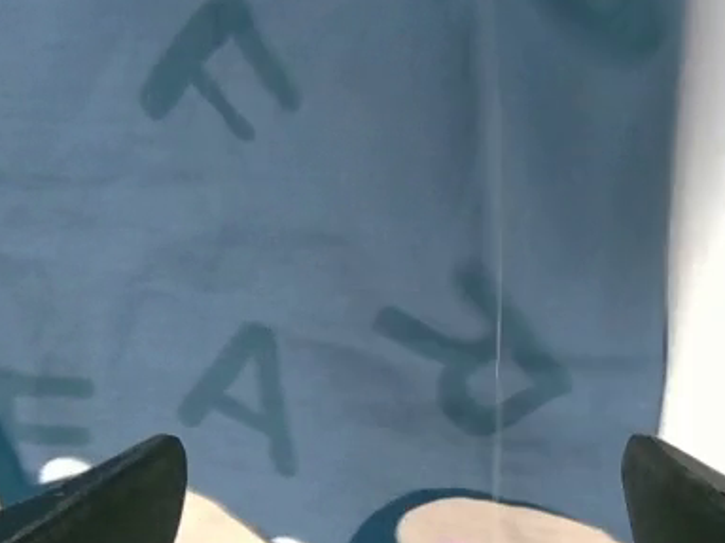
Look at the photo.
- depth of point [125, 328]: 28.0 centimeters
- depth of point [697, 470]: 11.4 centimeters
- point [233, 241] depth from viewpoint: 25.1 centimeters
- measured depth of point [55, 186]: 26.9 centimeters
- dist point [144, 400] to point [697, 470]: 22.3 centimeters
